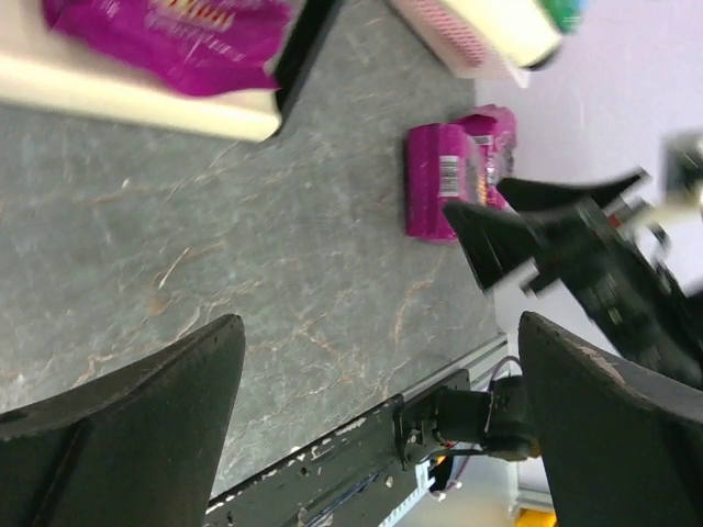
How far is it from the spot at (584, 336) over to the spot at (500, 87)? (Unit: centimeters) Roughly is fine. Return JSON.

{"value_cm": 45}

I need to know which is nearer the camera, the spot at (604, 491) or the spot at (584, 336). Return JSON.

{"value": "spot at (604, 491)"}

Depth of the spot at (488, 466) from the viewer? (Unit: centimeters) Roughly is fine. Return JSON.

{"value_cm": 73}

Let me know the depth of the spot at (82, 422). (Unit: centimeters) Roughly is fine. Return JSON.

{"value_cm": 8}

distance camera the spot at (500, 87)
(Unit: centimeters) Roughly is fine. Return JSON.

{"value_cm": 80}

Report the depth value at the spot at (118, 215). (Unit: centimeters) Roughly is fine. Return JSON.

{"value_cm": 29}

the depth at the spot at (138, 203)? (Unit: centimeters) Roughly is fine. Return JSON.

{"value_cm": 30}

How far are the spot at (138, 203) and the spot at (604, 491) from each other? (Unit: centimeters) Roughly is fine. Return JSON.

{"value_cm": 29}

